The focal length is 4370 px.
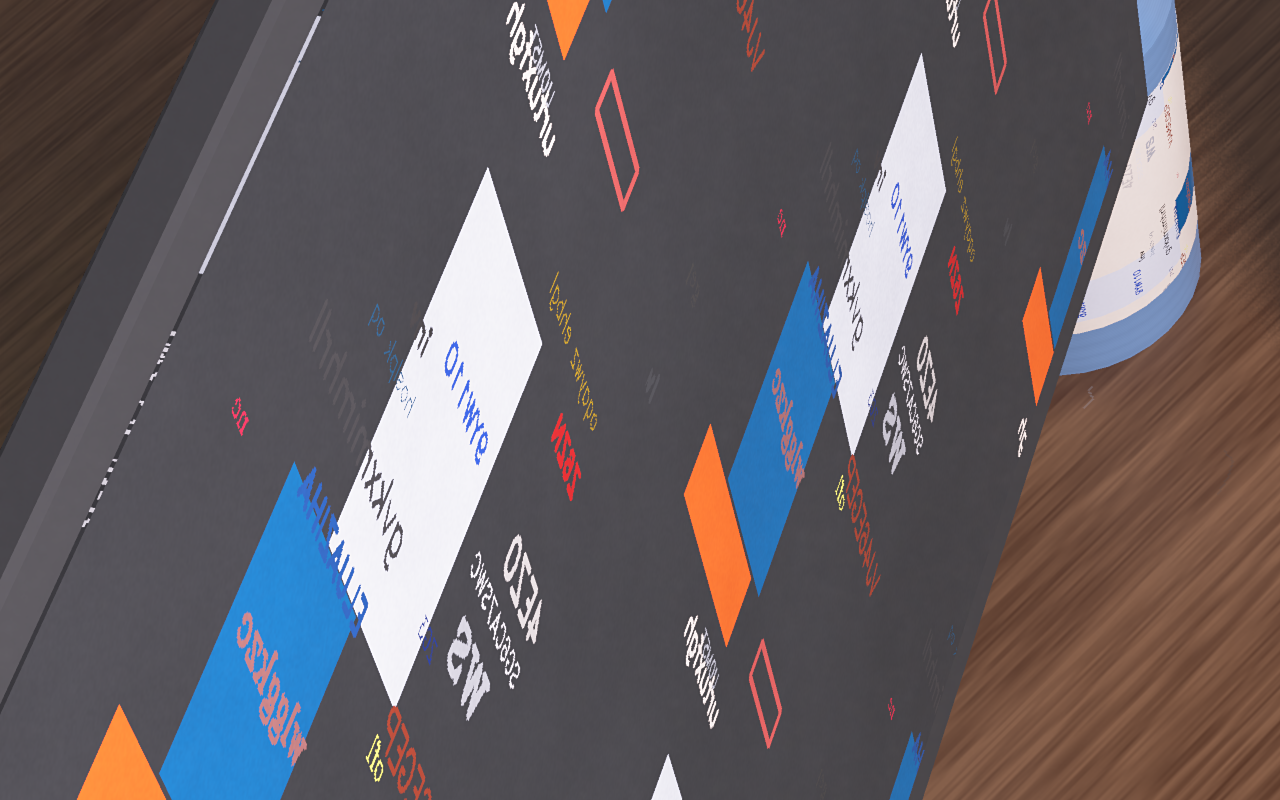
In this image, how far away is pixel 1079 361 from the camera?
0.99 meters

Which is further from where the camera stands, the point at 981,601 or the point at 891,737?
the point at 981,601

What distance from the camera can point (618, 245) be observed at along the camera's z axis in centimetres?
59.5

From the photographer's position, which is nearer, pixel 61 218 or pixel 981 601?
pixel 981 601

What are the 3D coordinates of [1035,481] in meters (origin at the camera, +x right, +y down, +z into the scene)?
(0.089, 0.018, 0.977)

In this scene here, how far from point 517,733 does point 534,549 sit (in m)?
0.03

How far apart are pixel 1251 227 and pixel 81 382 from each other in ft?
1.96

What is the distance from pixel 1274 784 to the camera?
921mm

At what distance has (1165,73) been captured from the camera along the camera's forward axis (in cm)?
93.6

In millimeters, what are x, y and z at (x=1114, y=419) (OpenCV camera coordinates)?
(107, 4, 984)

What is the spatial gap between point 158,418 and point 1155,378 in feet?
1.81

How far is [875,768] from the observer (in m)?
0.77

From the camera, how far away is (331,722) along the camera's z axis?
1.714 ft

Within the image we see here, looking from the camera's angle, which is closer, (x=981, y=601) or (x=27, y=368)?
(x=981, y=601)

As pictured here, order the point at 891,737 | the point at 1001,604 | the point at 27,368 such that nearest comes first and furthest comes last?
the point at 891,737 < the point at 1001,604 < the point at 27,368

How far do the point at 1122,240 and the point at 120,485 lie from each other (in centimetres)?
53.1

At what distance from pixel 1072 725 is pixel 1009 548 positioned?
0.05m

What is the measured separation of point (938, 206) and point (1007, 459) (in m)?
0.09

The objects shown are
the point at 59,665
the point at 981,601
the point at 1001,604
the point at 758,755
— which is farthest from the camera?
the point at 1001,604

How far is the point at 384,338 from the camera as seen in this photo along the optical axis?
519 millimetres

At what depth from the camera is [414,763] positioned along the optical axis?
551mm

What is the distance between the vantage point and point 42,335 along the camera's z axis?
1051 millimetres

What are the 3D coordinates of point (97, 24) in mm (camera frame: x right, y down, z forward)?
(-138, -95, 1109)
